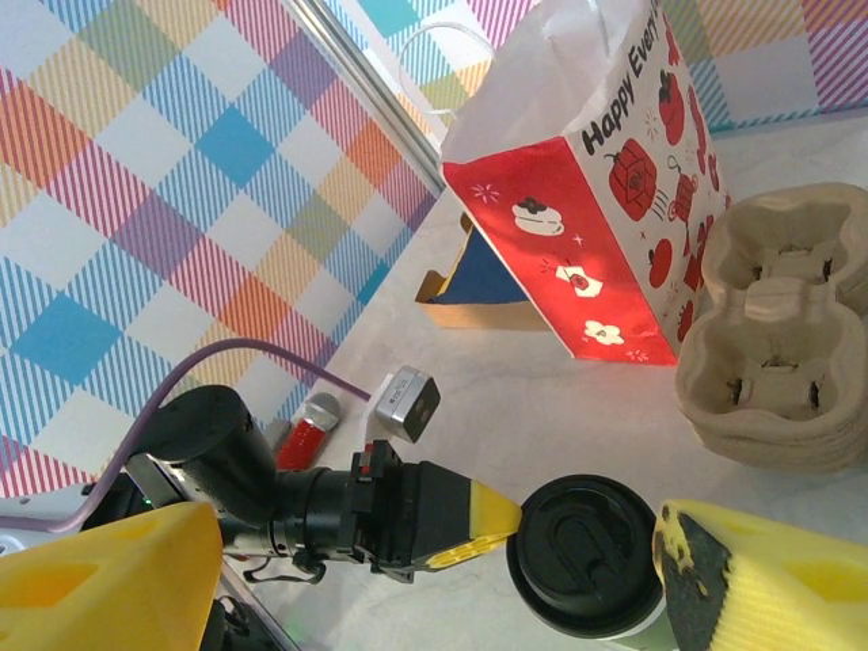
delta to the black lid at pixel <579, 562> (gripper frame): 8.0 cm to the right / 16.7 cm down / 13.3 cm forward
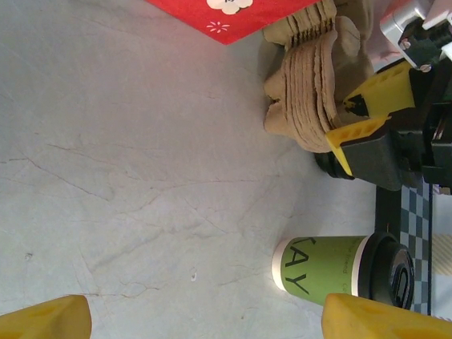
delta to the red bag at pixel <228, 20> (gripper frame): 2.1 cm to the right / 8.7 cm up / 24.2 cm forward
